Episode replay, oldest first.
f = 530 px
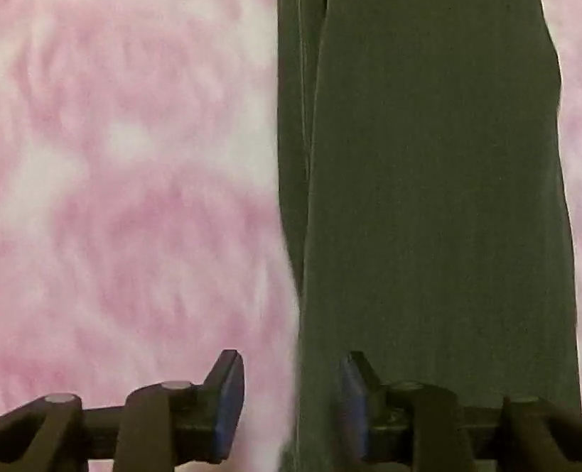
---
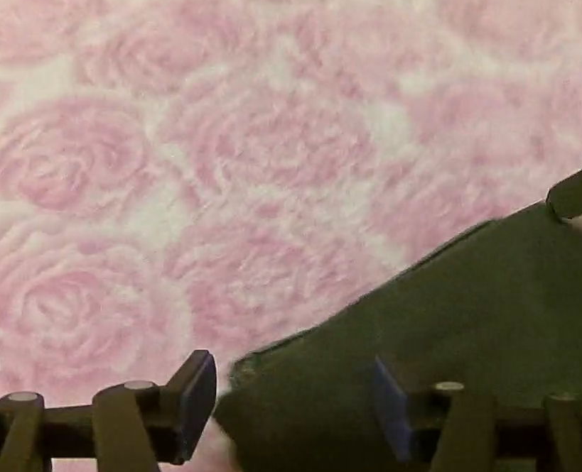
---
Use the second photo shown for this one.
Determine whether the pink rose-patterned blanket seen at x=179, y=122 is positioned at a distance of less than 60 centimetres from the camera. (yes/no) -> Yes.
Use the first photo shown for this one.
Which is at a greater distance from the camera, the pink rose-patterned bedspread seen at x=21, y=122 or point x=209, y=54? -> Point x=209, y=54.
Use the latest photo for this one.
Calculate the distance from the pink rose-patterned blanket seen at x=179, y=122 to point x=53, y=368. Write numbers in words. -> Eighteen centimetres.
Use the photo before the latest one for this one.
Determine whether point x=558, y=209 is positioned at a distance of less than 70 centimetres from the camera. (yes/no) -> Yes.
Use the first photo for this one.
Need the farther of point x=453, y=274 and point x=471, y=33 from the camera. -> Point x=471, y=33.
